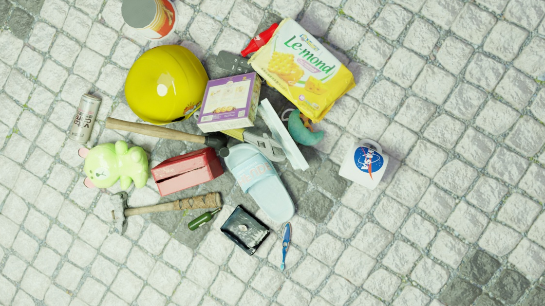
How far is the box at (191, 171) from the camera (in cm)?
117.7
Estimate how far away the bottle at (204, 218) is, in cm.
122.9
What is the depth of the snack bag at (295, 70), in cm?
111.0
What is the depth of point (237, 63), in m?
1.17
